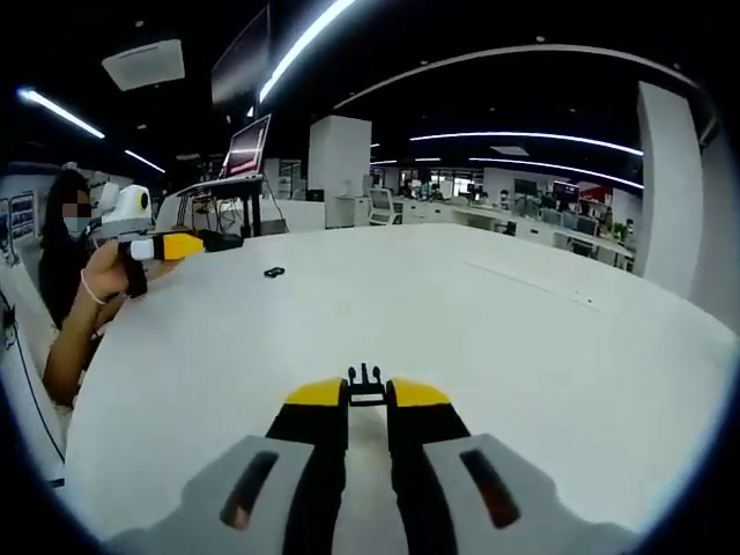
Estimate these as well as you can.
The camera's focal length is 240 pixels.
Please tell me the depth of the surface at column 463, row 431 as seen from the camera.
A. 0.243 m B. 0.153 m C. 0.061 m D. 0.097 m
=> C. 0.061 m
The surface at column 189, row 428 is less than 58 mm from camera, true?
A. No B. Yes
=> A. No
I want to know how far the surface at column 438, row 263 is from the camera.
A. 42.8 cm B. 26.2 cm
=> A. 42.8 cm
